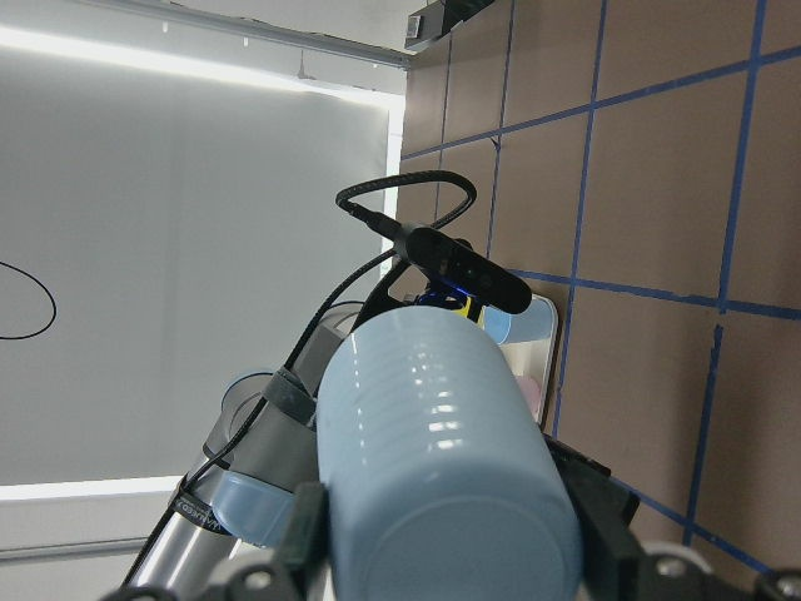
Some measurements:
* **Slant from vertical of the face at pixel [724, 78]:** 90 deg
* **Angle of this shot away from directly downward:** 68 deg
